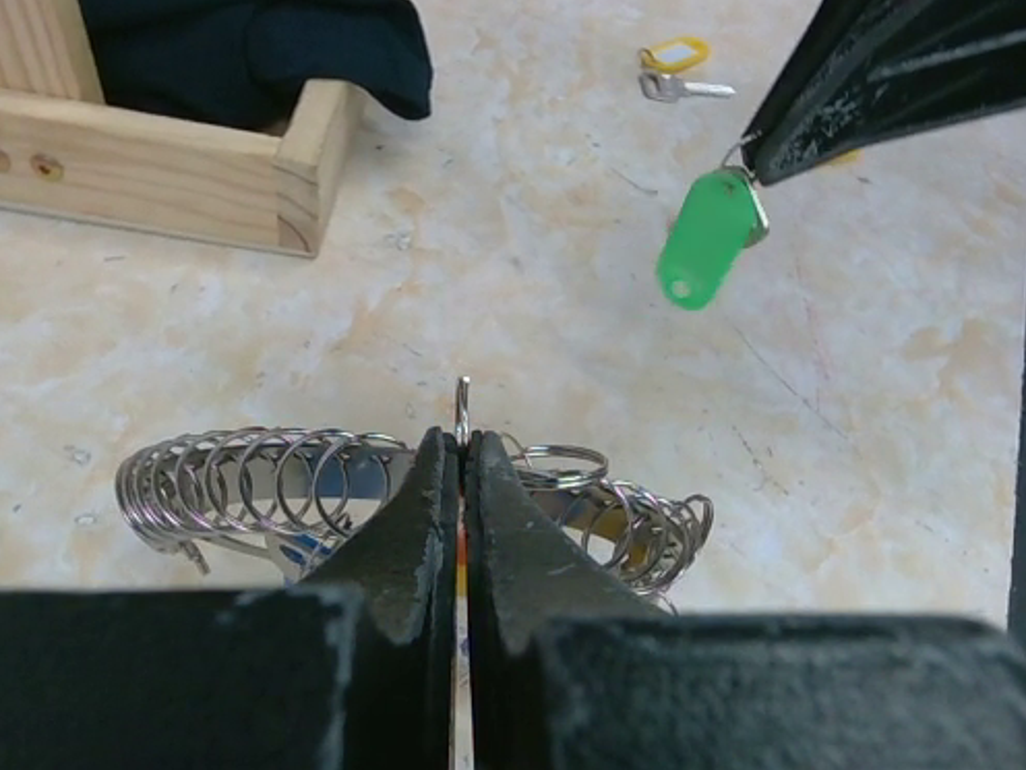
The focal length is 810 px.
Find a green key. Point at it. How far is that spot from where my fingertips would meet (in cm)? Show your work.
Where the fingertips would meet: at (466, 453), depth ≈ 14.9 cm
Green key: at (720, 222), depth ≈ 23.2 cm
Ahead = object depth - fingertip depth = 23.2 - 14.9 = 8.3 cm
Right of the fingertips ≈ 7.4 cm
Down from the fingertips ≈ -5.6 cm
Straight-line distance = √(ahead² + right² + down²) = √(8.3² + 7.4² + (-5.6)²) = 12.5 cm
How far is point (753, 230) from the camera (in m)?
0.23
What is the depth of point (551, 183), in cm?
38.6
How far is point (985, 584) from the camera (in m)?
0.28
